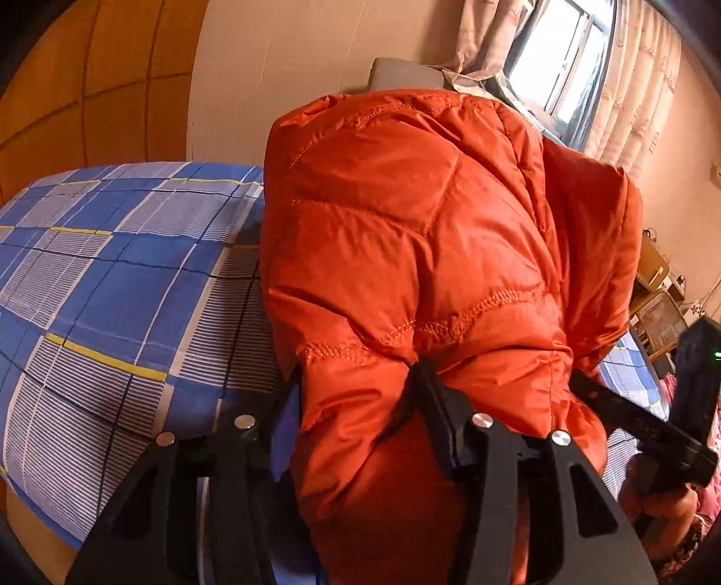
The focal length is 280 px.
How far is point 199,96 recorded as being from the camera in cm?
89.6

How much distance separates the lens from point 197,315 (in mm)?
186

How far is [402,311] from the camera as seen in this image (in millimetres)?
108

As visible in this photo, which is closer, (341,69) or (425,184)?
(425,184)

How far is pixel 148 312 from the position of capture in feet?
0.565

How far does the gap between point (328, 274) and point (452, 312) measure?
5.1cm

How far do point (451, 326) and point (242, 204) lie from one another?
0.297 m

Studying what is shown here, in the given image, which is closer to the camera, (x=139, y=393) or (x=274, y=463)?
(x=274, y=463)

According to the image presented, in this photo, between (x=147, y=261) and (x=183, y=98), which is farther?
(x=183, y=98)

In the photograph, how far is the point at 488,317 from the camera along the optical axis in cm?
10.6

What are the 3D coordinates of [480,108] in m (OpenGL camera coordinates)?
(0.083, 0.132, -0.143)

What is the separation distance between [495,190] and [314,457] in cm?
14.5

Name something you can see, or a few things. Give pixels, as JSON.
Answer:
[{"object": "bed", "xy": [113, 279]}]

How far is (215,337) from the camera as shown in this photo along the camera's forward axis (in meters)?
0.178

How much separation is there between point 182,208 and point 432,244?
0.307 m

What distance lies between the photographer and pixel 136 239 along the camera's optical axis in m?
0.220

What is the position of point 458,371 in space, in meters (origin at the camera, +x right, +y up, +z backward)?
(0.040, -0.029, -0.104)

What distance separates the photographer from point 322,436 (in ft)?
0.281
